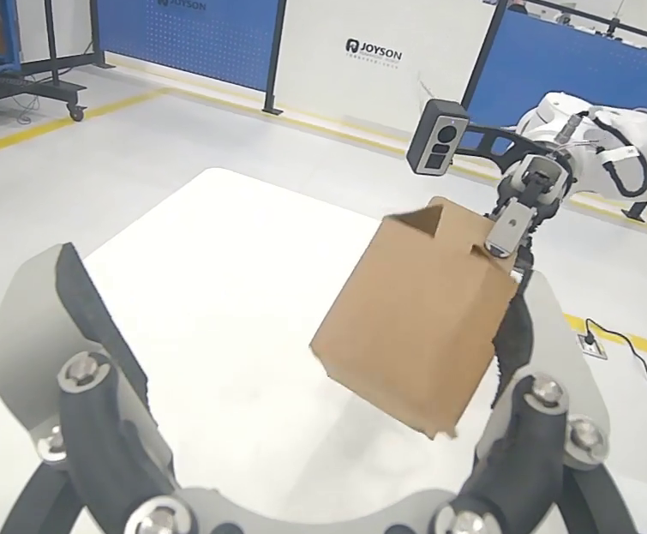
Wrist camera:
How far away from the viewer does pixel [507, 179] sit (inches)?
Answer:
13.4
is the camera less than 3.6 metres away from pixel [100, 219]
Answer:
Yes.
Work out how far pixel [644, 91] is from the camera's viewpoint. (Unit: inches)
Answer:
102.5
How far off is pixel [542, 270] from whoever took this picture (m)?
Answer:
2.085
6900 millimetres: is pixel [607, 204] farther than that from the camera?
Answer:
No.
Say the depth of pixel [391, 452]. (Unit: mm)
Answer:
400
